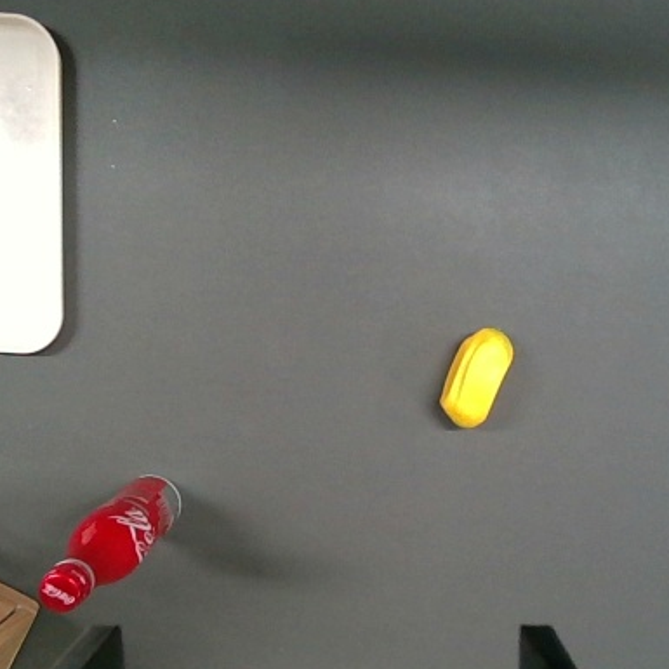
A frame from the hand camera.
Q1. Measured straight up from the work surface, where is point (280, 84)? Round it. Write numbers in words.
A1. zero centimetres

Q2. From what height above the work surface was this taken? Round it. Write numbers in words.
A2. fifty-eight centimetres

